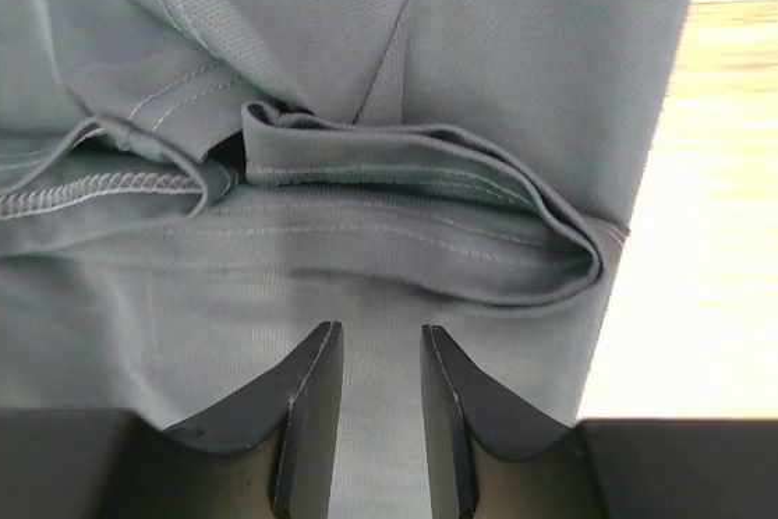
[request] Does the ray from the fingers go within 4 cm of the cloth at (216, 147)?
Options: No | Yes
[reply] No
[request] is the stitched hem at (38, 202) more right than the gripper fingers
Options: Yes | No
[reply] No
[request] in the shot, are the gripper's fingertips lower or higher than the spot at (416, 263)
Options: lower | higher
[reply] lower
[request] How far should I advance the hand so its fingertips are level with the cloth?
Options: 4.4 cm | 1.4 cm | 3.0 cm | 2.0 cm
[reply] 4.4 cm
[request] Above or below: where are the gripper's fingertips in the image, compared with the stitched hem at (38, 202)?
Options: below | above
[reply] below
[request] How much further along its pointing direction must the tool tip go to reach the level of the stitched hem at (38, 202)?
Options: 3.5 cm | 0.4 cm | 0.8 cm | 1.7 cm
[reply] 3.5 cm
